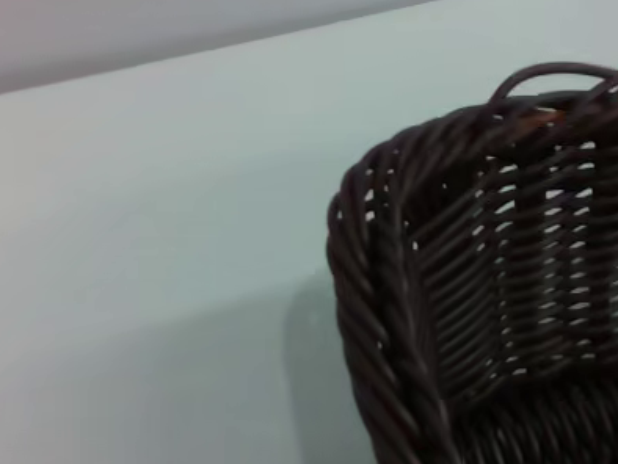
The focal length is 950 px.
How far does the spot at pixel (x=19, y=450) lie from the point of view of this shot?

around 34.1 cm

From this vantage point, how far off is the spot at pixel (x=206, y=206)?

around 40.6 cm

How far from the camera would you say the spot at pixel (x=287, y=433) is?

around 34.3 cm

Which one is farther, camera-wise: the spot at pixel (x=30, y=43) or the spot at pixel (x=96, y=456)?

the spot at pixel (x=30, y=43)

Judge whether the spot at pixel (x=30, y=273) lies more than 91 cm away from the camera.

nope

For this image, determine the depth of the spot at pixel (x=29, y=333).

around 37.1 cm

